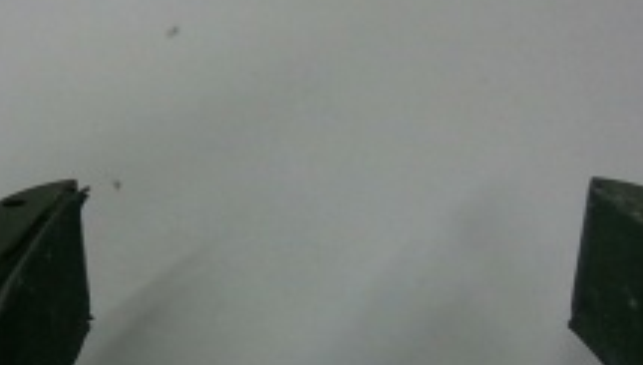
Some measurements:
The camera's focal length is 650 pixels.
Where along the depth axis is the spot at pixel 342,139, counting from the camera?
14.3 cm
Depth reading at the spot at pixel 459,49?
16.0 cm
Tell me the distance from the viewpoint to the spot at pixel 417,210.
13.6 cm
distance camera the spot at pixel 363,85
15.1 cm
